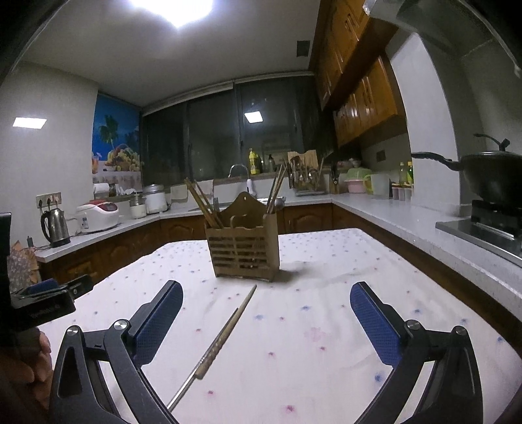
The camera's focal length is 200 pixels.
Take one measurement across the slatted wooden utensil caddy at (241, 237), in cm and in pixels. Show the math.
Actual size ≈ 18.7 cm
Opposite edges: (239, 194), (244, 277)
Size in pixels = √((244 − 239)² + (277 − 194)²) = 83 px
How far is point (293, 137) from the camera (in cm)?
201.8
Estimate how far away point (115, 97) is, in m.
1.511
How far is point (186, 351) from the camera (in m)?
0.210
